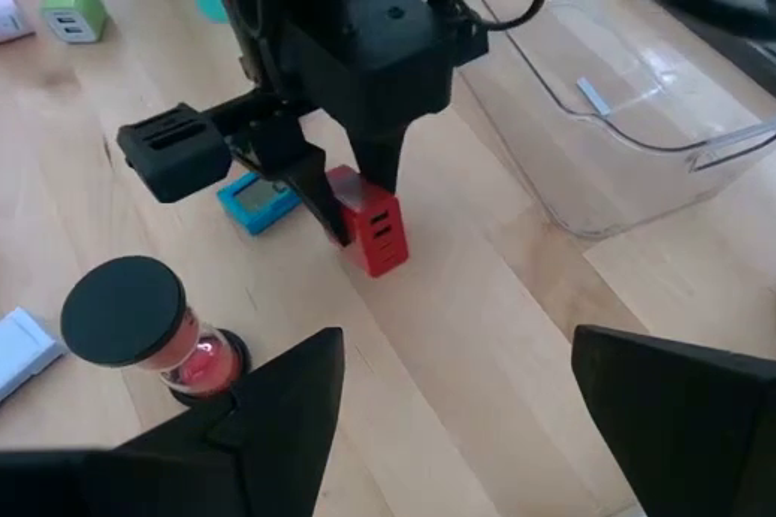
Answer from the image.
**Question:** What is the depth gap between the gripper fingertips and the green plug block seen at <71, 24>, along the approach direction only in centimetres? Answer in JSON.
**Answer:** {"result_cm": 32.8}

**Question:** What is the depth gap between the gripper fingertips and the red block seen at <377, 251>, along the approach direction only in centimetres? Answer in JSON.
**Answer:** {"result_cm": 16.2}

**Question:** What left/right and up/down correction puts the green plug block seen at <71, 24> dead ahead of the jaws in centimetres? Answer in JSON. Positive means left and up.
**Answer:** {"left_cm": 28.7, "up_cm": 10.1}

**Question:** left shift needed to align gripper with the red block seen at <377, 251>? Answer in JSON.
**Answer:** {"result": true}

